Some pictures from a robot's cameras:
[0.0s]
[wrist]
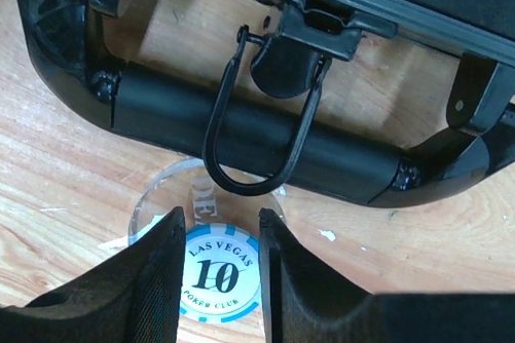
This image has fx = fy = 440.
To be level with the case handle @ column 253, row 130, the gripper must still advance 1.1 cm.
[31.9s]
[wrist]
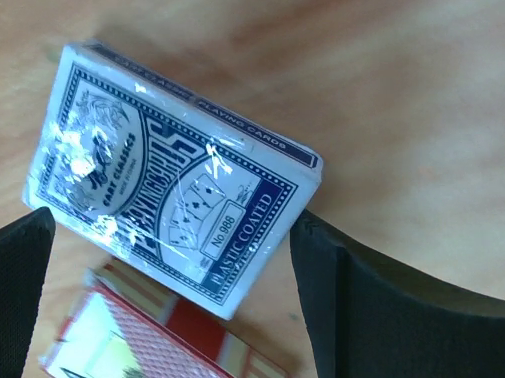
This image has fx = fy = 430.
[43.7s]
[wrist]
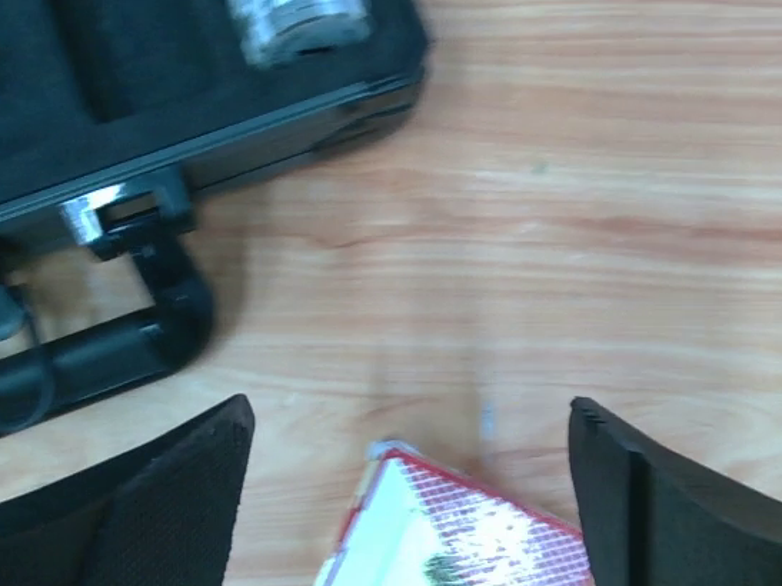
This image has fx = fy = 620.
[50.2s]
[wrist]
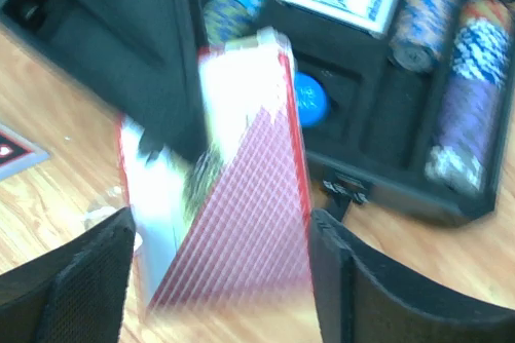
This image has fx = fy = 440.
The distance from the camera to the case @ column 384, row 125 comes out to 36.5 cm.
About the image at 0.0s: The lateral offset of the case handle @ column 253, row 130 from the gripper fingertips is 0.9 cm right.
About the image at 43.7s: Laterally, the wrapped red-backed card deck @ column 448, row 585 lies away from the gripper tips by 1.0 cm right.
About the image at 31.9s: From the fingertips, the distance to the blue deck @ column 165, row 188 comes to 1.6 cm.
